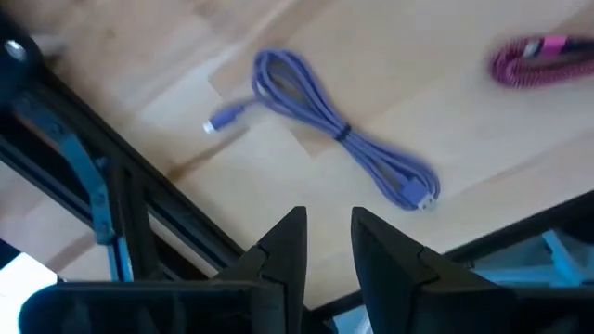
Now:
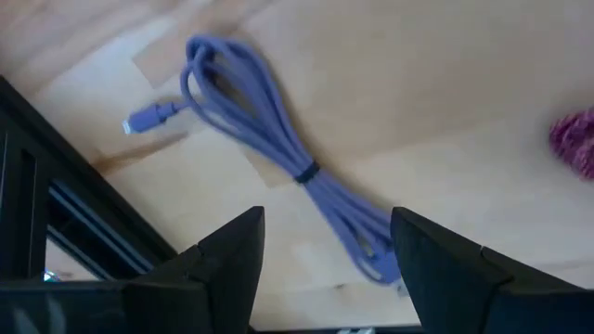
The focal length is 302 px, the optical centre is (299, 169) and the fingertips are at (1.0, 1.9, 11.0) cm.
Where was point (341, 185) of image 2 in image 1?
[368, 137]
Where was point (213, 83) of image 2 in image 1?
[273, 81]
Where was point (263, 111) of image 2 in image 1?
[309, 94]
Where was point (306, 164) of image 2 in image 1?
[342, 126]
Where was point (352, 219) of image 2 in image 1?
[381, 161]
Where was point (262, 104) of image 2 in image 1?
[308, 88]
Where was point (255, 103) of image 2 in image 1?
[303, 89]
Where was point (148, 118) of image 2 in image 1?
[224, 117]
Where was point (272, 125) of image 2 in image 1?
[316, 102]
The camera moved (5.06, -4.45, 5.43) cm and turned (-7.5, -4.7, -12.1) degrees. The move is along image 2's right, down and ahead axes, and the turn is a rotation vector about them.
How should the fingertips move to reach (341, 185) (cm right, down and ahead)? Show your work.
Same point in image 1: (368, 137)
Lens distortion: small
Corrected for the turn = (368, 137) rotated by (7.5, 4.7, 12.1) degrees = (406, 114)
Disparity in y = 114 - 185 = -71 px
Pixels from centre = 114 - 169 = -55 px
Depth = (focal length × move down - pixels from centre × move ahead) / disparity = (302 × (-4.45) - (-55) × 5.43) / (-71) = (-1343.9 - (-298.65)) / (-71) = -1045.25 / (-71) = 14.7 cm
Right of the camera = (x - centre x) × depth / focal length = (341 - 299) × 14.7 / 302 = 2.0 cm
Down from the camera = (y - centre y) × depth / focal length = (185 - 169) × 14.7 / 302 = 0.8 cm
Offset = (right, down, depth) - fingertips = (2.0, 0.8, 14.7) - (1.0, 1.9, 11.0) = (1.0, -1.1, 3.7) cm
Between the fingers? no
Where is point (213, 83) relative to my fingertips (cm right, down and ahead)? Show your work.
Same point in image 1: (273, 81)
Lens distortion: small
Corrected for the turn = (273, 81) rotated by (7.5, 4.7, 12.1) degrees = (321, 35)
Disparity in x = 321 - 213 = 108 px
Pixels from centre = 321 - 299 = 22 px
Depth = (focal length × move right - pixels from centre × move ahead) / disparity = (302 × 5.06 - 22 × 5.43) / 108 = (1528.12 - 119.46) / 108 = 1408.66 / 108 = 13.0 cm
Right of the camera = (x - centre x) × depth / focal length = (213 - 299) × 13.0 / 302 = -3.7 cm
Down from the camera = (y - centre y) × depth / focal length = (83 - 169) × 13.0 / 302 = -3.7 cm
Offset = (right, down, depth) - fingertips = (-3.7, -3.7, 13.0) - (1.0, 1.9, 11.0) = (-4.7, -5.6, 2.0) cm
Between the fingers? no
